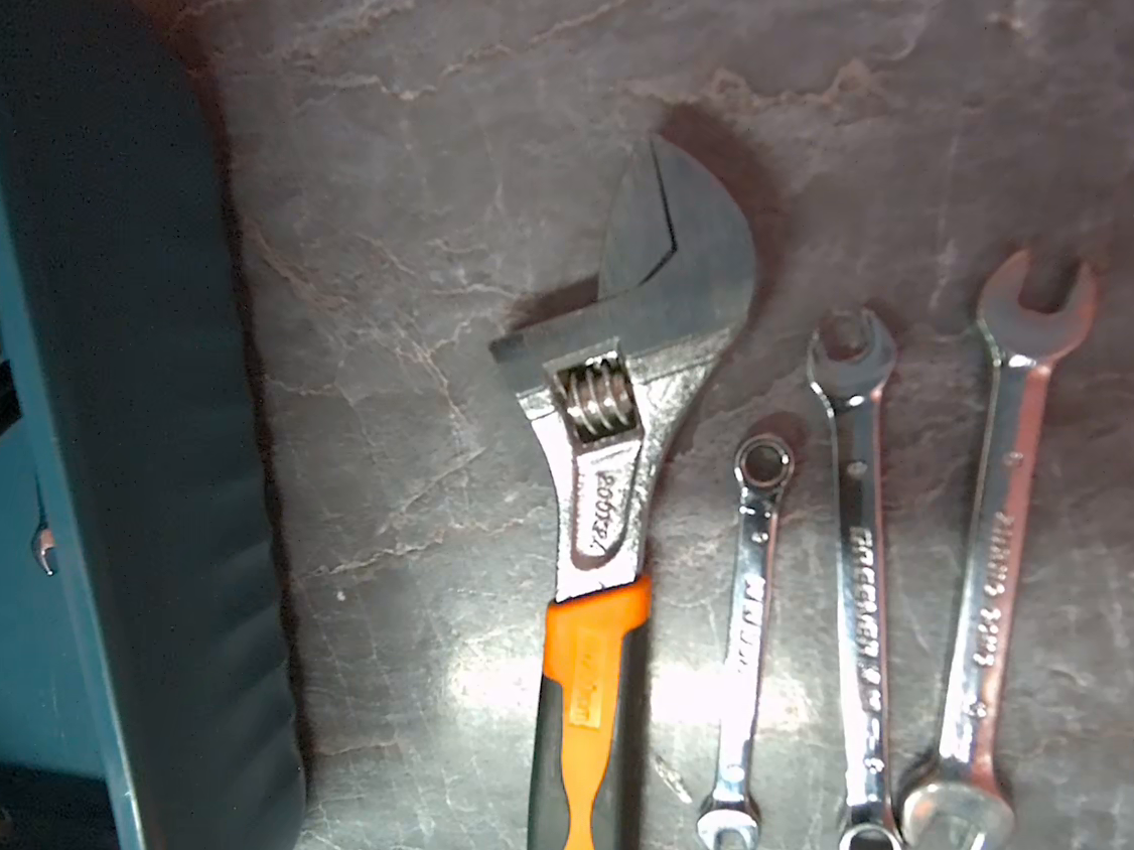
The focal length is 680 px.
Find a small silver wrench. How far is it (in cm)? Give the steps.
Pixel: (950, 785)
Edges: (952, 840), (1035, 311)
Size in pixels = √((1035 - 952)² + (840 - 311)²) = 535 px
Actual size ≈ 11.0 cm
Distance = focal length × actual size / size in pixels = 680 × 11.0 / 535 = 14.0 cm
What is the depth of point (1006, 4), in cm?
12.0
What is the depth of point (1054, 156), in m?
0.124
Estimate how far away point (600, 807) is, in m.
0.162
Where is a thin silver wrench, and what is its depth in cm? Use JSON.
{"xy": [849, 382], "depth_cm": 13.9}
